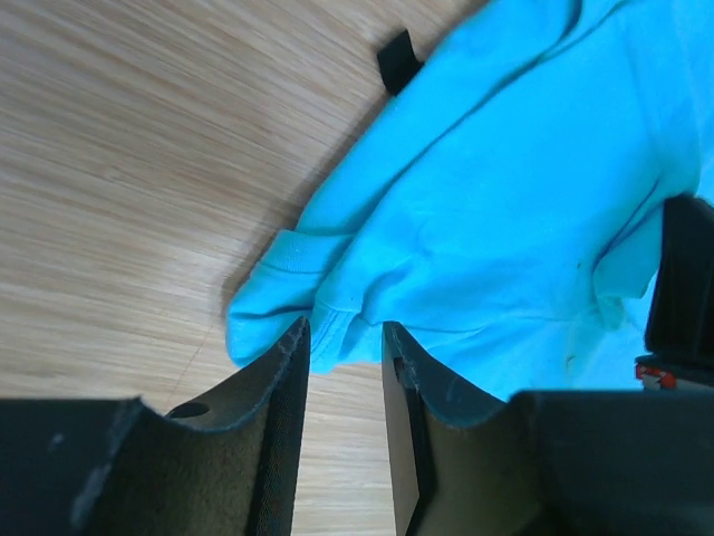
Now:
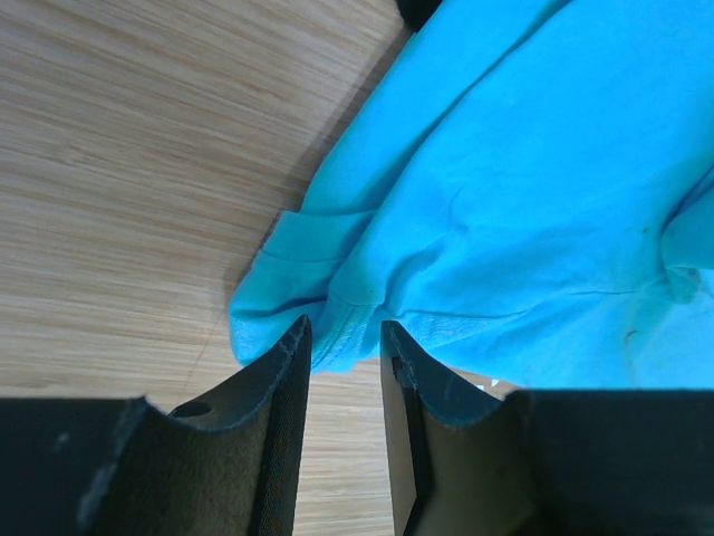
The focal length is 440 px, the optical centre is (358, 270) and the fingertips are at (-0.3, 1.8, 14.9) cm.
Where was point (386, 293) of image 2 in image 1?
[363, 303]
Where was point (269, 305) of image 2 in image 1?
[263, 309]
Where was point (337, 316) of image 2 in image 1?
[322, 321]
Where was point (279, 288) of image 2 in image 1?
[272, 295]
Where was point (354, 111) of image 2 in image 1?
[342, 153]
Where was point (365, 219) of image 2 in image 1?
[347, 240]
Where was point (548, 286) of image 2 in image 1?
[497, 308]
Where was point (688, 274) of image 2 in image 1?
[615, 304]
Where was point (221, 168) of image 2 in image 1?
[231, 191]
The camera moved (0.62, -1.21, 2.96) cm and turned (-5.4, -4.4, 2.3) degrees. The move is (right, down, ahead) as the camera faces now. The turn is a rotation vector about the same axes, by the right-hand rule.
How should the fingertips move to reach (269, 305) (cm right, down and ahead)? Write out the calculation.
In image 1: (263, 309)
Lens distortion: small
Corrected for the turn = (263, 309) rotated by (5.4, 4.4, -2.3) degrees = (299, 270)
Parallax in y = 270 - 305 = -35 px
Pixels from centre = 270 - 270 = 0 px
Depth = (focal length · move down - pixels from centre · move ahead) / parallax = (440 · (-1.21) - 0 · 2.96) / (-35) = (-532.4 - 0) / (-35) = -532.4 / (-35) = 15.2 cm
Right of the camera = (x - centre x) · depth / focal length = (269 - 358) · 15.2 / 440 = -3.1 cm
Down from the camera = (y - centre y) · depth / focal length = (305 - 270) · 15.2 / 440 = 1.2 cm
From the fingertips = (right, down, depth) - fingertips = (-3.1, 1.2, 15.2) - (-0.3, 1.8, 14.9) = (-2.8, -0.6, 0.3) cm
Between the fingers? maybe
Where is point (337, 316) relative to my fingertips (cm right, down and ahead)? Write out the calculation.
In image 1: (322, 321)
Lens distortion: small
Corrected for the turn = (322, 321) rotated by (5.4, 4.4, -2.3) degrees = (357, 280)
Parallax in y = 280 - 316 = -36 px
Pixels from centre = 280 - 270 = 10 px
Depth = (focal length · move down - pixels from centre · move ahead) / parallax = (440 · (-1.21) - 10 · 2.96) / (-36) = (-532.4 - 29.6) / (-36) = -562 / (-36) = 15.6 cm
Right of the camera = (x - centre x) · depth / focal length = (337 - 358) · 15.6 / 440 = -0.7 cm
Down from the camera = (y - centre y) · depth / focal length = (316 - 270) · 15.6 / 440 = 1.6 cm
From the fingertips = (right, down, depth) - fingertips = (-0.7, 1.6, 15.6) - (-0.3, 1.8, 14.9) = (-0.4, -0.2, 0.7) cm
Between the fingers? maybe
